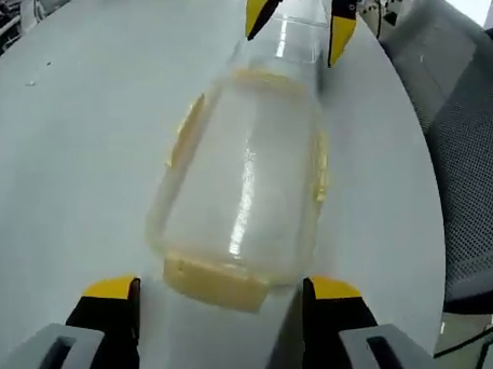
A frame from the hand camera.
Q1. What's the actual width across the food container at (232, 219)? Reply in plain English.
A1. Best guess: 0.123 m.

